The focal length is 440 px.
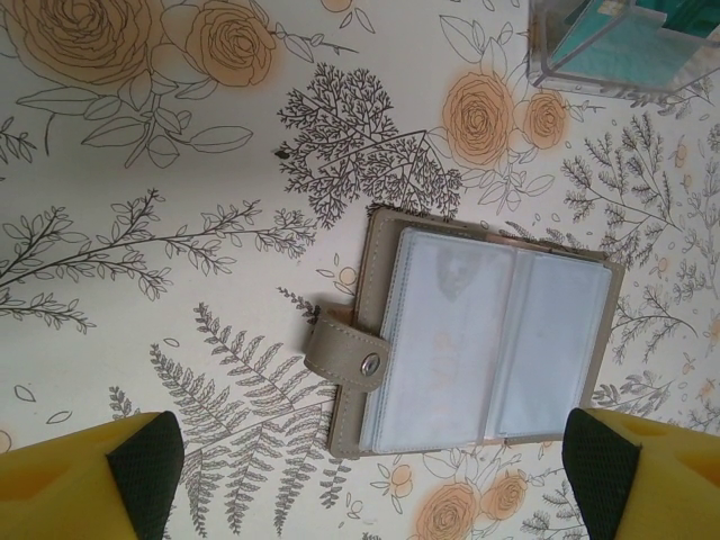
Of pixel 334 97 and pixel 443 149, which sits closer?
pixel 334 97

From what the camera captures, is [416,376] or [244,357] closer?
[244,357]

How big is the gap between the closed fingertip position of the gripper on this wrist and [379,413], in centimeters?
9.3

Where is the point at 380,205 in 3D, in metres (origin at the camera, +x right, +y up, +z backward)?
(0.007, 0.026, -0.177)

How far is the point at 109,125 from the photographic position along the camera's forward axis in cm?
13.0

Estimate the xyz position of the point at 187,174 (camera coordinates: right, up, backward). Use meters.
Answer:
(-0.057, 0.031, -0.142)

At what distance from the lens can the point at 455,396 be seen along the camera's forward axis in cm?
19.8

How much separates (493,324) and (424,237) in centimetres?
5.8

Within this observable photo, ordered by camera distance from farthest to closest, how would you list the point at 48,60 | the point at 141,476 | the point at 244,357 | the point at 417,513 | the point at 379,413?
the point at 417,513
the point at 379,413
the point at 244,357
the point at 48,60
the point at 141,476

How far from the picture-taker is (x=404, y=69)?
0.172 meters

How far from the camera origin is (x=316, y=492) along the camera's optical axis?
183mm

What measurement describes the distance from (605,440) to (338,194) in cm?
12.0

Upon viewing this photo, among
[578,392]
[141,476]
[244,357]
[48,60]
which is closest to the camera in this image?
[141,476]

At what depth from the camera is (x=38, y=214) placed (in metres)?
0.126

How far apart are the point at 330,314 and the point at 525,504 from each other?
0.578 feet

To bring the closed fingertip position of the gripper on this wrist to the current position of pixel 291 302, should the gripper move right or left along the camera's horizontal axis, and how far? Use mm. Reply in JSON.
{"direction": "left", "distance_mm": 29}

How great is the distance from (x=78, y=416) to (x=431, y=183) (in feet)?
0.503

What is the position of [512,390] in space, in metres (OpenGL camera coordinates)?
(0.073, -0.059, -0.215)

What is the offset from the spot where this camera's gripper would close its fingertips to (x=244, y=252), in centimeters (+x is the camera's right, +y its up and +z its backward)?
(-4.4, 4.1, -6.1)

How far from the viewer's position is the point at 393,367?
181mm

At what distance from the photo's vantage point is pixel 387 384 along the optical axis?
18.1cm

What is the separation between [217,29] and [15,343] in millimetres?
114

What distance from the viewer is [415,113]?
0.581 feet

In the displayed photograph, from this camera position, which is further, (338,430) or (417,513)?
(417,513)

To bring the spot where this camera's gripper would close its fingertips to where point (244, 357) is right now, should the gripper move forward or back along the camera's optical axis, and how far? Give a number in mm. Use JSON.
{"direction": "forward", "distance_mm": 67}

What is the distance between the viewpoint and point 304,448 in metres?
0.177

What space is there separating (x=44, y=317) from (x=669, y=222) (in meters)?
0.323
